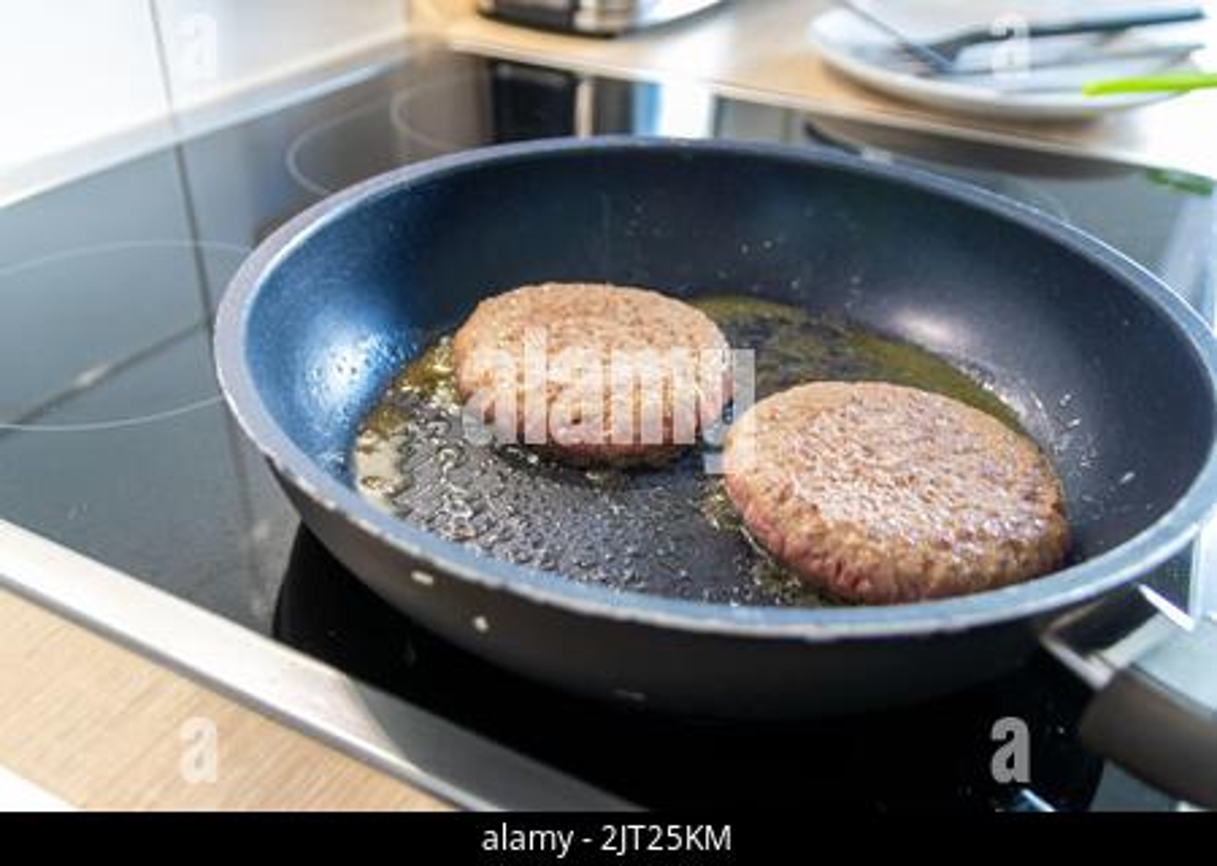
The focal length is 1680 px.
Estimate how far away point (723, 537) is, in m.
0.481
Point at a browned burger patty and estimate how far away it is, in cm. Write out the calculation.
Position in the image: (893, 493)
Edges: (726, 456), (1066, 529)
Apparent size = √((1066 − 726)² + (529 − 456)²) = 348 px
Real size ≈ 9.8 cm
Distance = focal length × real size ÷ apparent size = 1680 × 9.8 ÷ 348 = 47.3 cm
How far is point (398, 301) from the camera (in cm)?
55.3
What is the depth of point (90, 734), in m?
0.404
